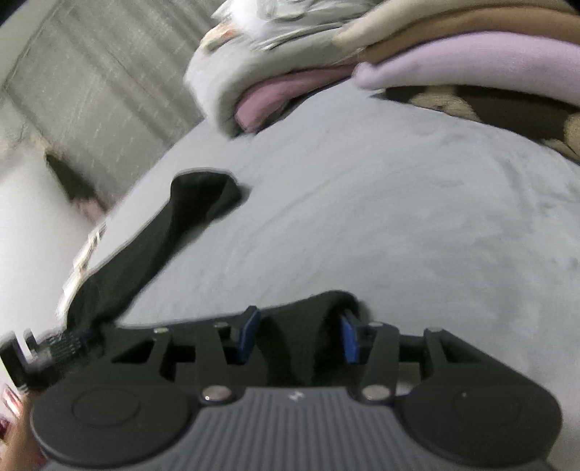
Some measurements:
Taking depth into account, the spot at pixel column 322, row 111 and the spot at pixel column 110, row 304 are 49.6 cm apart.
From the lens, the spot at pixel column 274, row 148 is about 41.4 cm away.
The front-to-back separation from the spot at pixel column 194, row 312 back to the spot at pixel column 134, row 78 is 145.3 cm.
